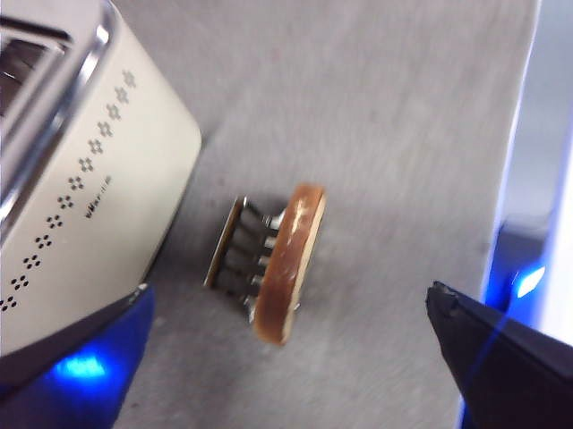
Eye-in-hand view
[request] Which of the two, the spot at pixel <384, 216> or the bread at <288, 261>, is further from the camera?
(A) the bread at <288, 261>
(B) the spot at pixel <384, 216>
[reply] (B) the spot at pixel <384, 216>
